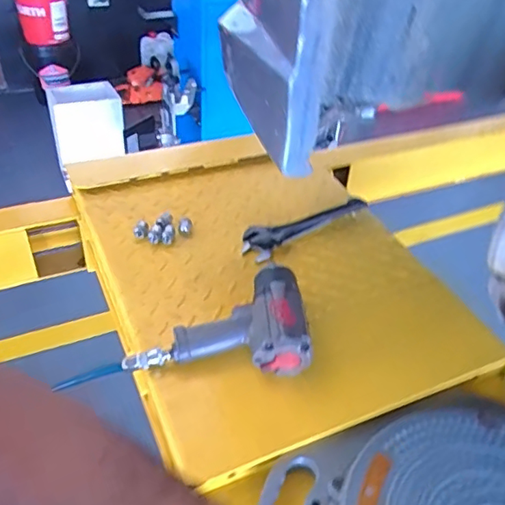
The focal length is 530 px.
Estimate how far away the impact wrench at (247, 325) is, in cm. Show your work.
Edges: (123, 370), (284, 266)
True span parallel to the image plane ≈ 26.1 cm
Span in pixels = √((284 - 123)² + (370 - 266)²) = 192 px
Depth = focal length × true span / span in pixels = 530 × 26.1 / 192 = 72.0 cm
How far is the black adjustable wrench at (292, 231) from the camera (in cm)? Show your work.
Edges: (255, 262), (365, 202)
True span parallel to the image plane ≈ 22.1 cm
Span in pixels = √((365 - 255)² + (262 - 202)²) = 125 px
Depth = focal length × true span / span in pixels = 530 × 22.1 / 125 = 93.7 cm
